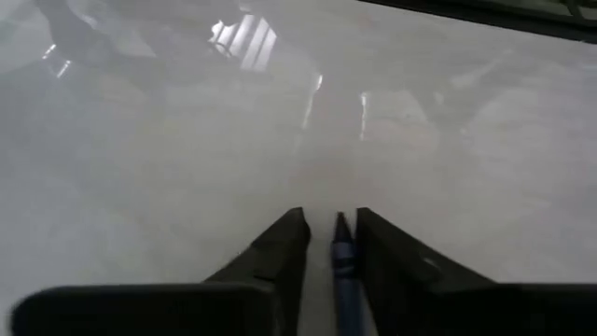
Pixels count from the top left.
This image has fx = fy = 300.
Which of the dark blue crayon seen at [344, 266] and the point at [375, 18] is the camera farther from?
The point at [375, 18] is farther.
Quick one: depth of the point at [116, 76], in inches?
5.1 in from the camera.
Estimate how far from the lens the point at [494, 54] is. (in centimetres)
It's about 15.6 cm away.
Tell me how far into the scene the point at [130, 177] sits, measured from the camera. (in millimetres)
The camera is 111 mm from the point at [130, 177].
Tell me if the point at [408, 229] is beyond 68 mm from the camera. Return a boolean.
True
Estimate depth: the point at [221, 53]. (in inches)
Looks like 5.5 in.
